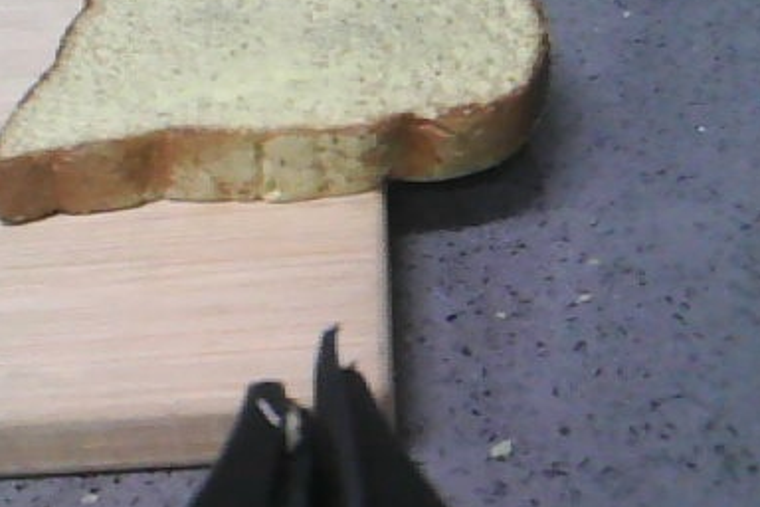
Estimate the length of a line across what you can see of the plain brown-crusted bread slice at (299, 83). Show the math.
Actual span: about 13.9 cm
Edge pixels: (18, 106), (545, 64)
Apparent span = sqrt((545 - 18)^2 + (106 - 64)^2) = 529 px
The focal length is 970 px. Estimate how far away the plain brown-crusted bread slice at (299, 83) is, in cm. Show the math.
Distance from the camera = focal length * actual span / apparent span = 970 * 13.9 / 529 = 25.5 cm
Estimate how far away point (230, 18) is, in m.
0.297
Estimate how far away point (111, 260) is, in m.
0.227
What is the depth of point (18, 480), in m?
0.193
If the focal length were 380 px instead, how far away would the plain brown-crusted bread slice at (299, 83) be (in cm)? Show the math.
Distance from the camera = focal length * actual span / apparent span = 380 * 13.9 / 529 = 10.0 cm
